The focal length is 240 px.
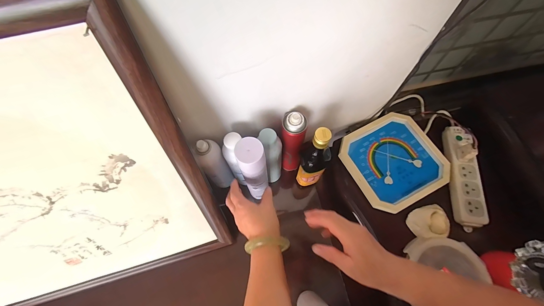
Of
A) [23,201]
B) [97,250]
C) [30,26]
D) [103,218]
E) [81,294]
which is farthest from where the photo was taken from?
[81,294]

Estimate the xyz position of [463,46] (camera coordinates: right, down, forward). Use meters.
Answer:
(0.448, -0.250, 0.569)

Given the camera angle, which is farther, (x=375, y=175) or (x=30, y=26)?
(x=375, y=175)

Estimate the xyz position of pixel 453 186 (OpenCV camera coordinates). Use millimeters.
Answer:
(425, 79, 569)

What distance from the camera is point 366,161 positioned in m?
0.59

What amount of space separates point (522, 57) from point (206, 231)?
100.1cm

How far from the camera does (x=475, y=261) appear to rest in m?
0.47

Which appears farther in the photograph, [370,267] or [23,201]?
[23,201]

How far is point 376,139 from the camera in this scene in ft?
2.01

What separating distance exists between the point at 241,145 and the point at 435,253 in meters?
0.46

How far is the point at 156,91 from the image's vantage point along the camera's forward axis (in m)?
0.30

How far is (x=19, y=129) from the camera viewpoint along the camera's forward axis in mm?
317

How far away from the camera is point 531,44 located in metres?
0.69

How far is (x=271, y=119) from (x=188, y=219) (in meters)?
0.28

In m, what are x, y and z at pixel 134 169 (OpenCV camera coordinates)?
(-0.220, 0.027, 0.388)

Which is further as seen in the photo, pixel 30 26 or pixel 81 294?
pixel 81 294

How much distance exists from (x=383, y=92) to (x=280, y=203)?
181.6 centimetres

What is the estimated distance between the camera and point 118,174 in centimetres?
38.8

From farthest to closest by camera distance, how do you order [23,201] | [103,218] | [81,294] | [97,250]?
[81,294], [97,250], [103,218], [23,201]

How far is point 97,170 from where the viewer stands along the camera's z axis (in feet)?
1.22

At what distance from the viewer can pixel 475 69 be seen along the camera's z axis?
73.5 centimetres

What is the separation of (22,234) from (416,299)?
648 mm

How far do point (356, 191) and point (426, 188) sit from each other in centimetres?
15.6
